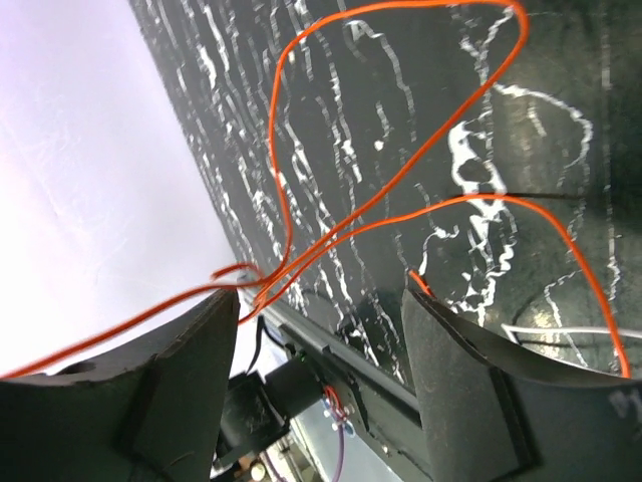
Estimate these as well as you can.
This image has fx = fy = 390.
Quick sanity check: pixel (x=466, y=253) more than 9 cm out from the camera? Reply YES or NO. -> YES
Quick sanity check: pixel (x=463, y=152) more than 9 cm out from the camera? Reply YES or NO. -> YES
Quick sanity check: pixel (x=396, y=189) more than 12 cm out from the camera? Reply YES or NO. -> YES
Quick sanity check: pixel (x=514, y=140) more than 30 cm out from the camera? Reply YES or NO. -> NO
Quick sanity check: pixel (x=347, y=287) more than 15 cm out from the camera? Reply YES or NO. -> YES
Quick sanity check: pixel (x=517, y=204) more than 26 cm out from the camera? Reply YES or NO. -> NO
